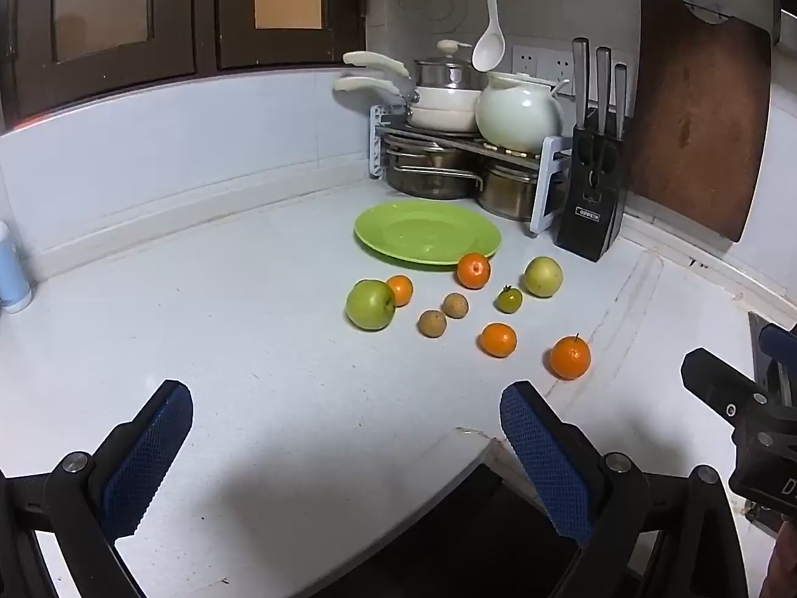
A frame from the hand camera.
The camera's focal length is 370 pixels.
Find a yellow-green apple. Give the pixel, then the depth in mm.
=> (542, 276), 402 mm
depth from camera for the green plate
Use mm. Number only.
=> 574
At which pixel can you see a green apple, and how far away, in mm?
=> (370, 304), 359 mm
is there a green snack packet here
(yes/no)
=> No.
